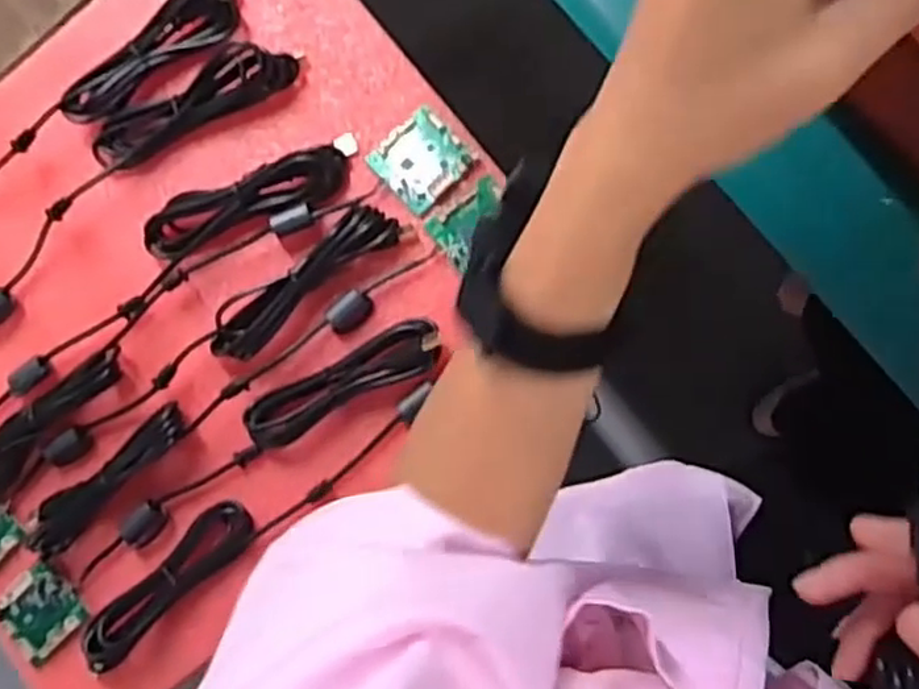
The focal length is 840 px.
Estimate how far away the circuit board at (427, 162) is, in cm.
58.9
